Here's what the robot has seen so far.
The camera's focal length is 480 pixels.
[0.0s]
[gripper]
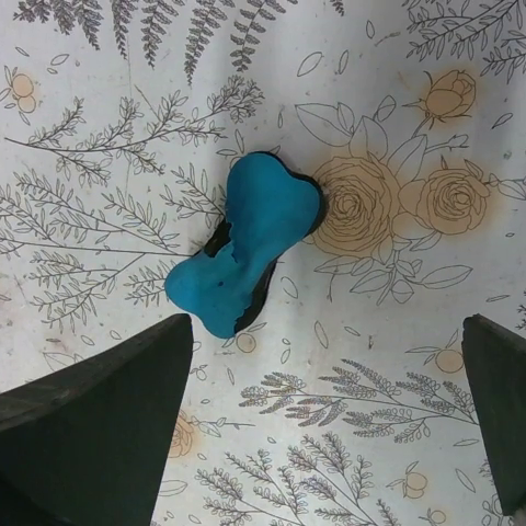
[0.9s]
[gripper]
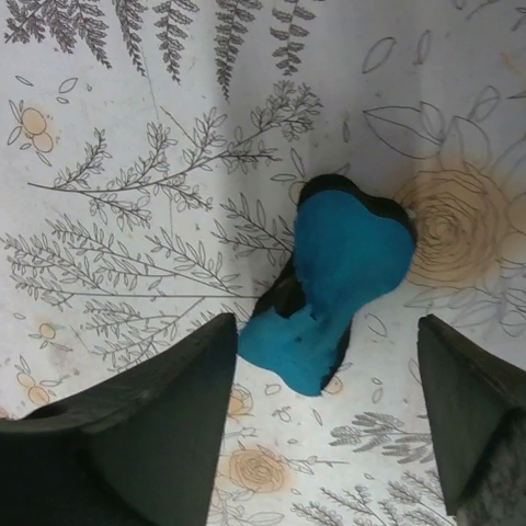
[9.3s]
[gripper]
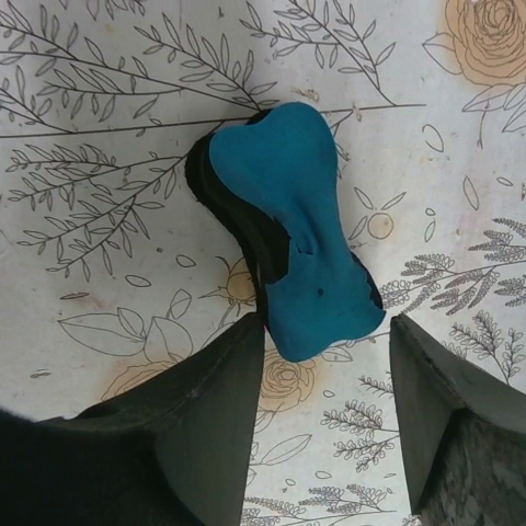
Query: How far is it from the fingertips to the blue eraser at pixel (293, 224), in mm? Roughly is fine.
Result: 36 mm.
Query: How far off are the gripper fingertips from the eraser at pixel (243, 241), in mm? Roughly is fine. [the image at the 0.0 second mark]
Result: 51 mm.
